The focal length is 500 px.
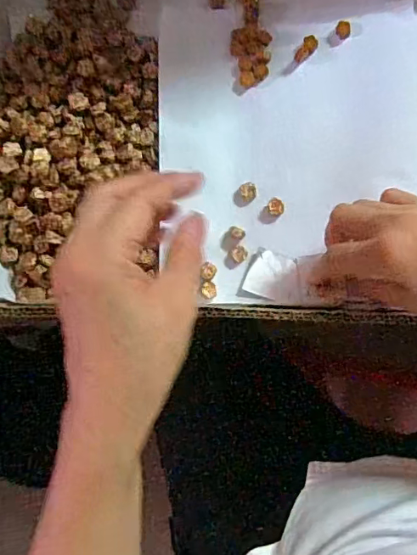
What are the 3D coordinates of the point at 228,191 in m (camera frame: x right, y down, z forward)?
(0.018, -0.065, 0.379)

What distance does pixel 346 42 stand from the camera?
0.37 m

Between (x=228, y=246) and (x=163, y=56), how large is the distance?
143 mm

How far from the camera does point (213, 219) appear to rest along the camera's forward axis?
1.239 feet

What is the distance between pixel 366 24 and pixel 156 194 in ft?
0.76

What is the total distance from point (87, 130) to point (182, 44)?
9.3cm

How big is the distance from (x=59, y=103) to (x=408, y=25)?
0.26 meters

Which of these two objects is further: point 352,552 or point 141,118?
point 141,118

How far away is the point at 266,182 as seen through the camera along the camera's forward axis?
1.247ft

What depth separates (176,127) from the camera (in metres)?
0.37

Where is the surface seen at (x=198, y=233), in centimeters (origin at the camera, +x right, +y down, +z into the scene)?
(-0.4, -2.4, 28.0)

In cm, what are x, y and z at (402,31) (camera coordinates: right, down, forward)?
(14.6, -18.4, 36.2)

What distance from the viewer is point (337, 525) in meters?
0.32

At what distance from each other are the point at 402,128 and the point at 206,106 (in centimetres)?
14.8

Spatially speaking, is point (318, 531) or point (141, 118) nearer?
point (318, 531)

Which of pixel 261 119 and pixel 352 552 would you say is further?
pixel 261 119

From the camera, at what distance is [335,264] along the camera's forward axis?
1.043 feet

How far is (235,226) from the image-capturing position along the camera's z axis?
376 mm

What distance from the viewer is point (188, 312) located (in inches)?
10.08

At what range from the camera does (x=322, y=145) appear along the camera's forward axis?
0.38m
